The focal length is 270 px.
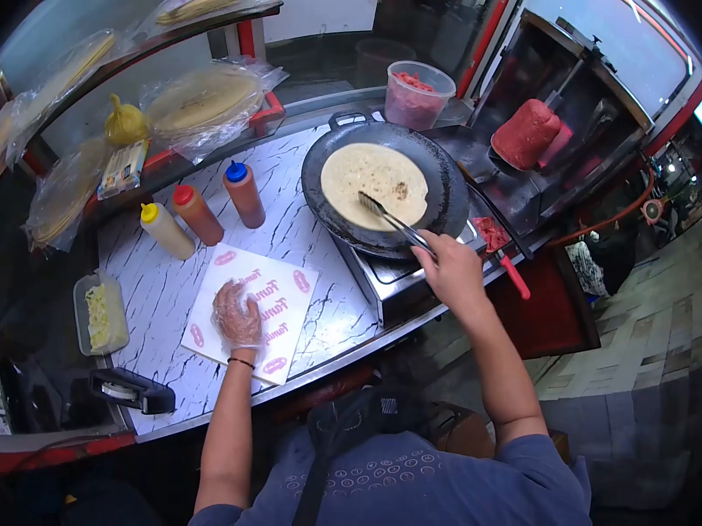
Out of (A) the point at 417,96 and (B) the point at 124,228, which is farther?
(A) the point at 417,96

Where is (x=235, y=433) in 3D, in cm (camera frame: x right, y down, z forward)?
(-19.4, 28.7, 35.9)

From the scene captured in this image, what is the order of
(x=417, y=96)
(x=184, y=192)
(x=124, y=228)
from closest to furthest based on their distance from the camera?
(x=184, y=192)
(x=124, y=228)
(x=417, y=96)

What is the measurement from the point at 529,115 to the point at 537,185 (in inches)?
12.31

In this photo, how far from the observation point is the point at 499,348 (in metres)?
0.328

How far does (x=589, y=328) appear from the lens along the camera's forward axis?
0.660 m

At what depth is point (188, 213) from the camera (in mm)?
444

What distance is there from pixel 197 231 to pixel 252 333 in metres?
0.248

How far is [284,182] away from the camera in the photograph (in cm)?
66.0

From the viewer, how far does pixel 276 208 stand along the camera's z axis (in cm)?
63.7

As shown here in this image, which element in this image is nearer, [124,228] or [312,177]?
[312,177]

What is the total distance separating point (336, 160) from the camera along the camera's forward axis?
51.3cm

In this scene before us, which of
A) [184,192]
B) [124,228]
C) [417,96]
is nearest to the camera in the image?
[184,192]

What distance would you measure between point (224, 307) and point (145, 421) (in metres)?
0.380

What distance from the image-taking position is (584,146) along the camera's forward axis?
48.1 centimetres

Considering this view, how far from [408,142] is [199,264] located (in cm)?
56.0

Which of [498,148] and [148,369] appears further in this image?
[498,148]

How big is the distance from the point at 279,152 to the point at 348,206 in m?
0.358

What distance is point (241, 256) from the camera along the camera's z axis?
1.884 ft

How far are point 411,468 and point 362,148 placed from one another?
572 mm

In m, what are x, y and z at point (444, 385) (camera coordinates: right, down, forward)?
(0.606, 0.781, 1.525)

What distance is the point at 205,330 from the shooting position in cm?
51.0

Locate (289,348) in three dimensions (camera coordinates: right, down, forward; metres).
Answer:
(-0.126, 0.174, 0.522)
